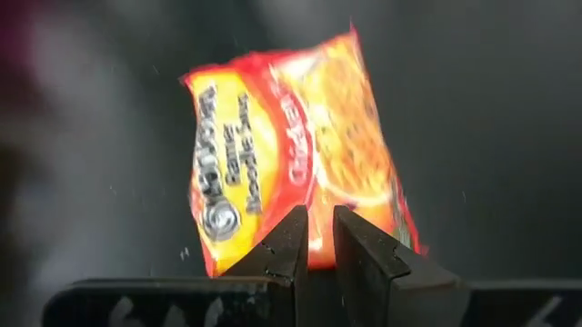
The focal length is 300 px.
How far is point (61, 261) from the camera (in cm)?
18.4
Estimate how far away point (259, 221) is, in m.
0.143
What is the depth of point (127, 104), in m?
0.216
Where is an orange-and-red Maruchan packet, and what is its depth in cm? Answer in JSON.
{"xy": [292, 151], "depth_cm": 14.7}
